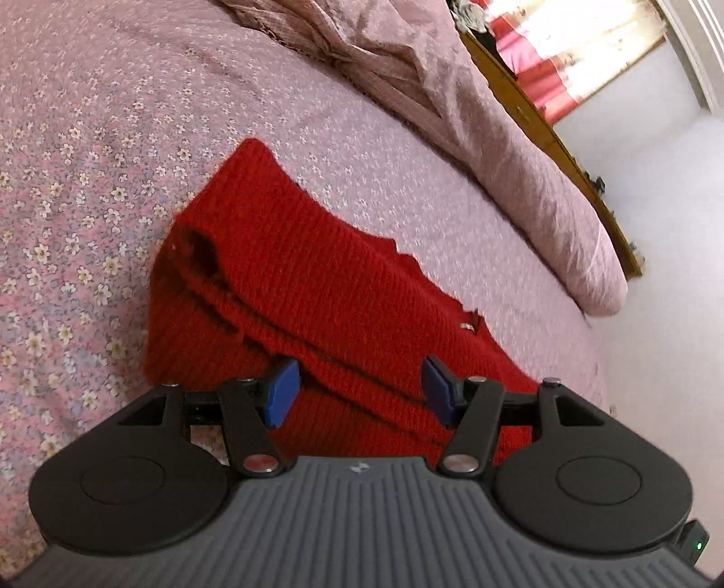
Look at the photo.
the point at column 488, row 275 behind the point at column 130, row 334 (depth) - 13.8 in
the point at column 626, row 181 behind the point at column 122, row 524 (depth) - 80.2 in
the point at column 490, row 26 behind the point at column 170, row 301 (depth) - 68.1 in
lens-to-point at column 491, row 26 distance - 74.3 in
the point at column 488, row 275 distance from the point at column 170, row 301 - 17.9 in
